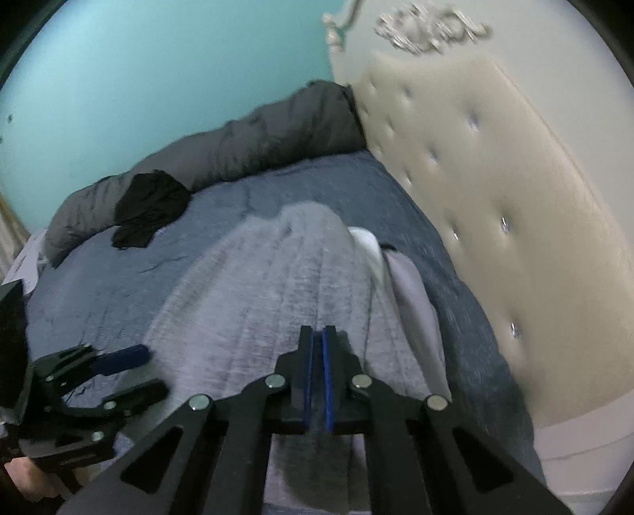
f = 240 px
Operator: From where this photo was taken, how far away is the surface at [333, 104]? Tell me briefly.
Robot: The distance from the camera to the surface at [333, 104] is 58.4 cm.
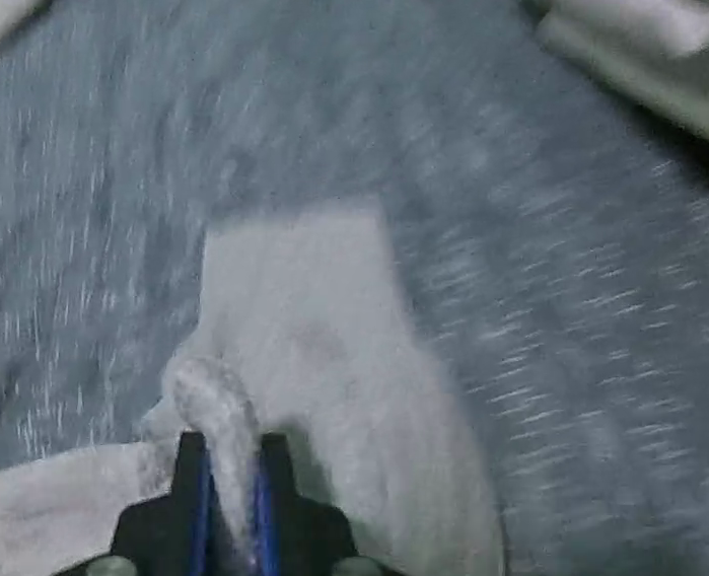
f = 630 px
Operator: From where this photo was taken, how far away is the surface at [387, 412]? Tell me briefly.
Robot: The distance from the camera to the surface at [387, 412] is 20.0 cm.
